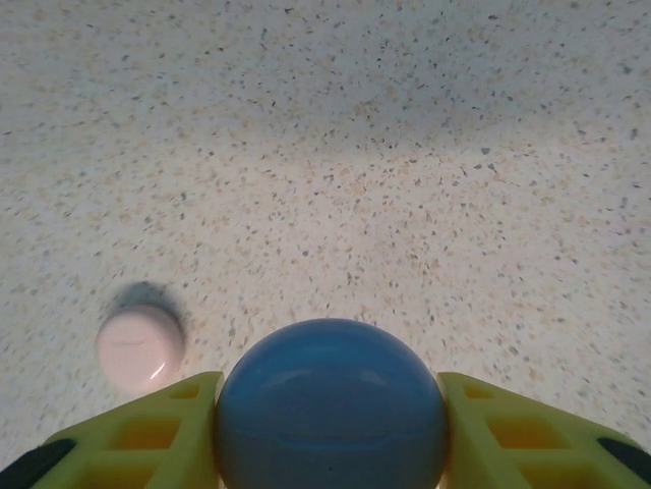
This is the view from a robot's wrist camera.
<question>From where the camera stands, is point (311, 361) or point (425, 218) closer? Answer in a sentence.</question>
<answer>Point (311, 361) is the nearer one.</answer>
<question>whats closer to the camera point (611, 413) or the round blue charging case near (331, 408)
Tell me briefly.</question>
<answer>Going with the round blue charging case near (331, 408).</answer>
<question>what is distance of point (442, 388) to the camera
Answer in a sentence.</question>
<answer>I'd estimate 82 millimetres.</answer>
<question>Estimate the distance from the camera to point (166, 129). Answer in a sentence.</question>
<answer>It's about 234 millimetres away.</answer>
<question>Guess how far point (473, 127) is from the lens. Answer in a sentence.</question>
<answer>I'd estimate 209 millimetres.</answer>
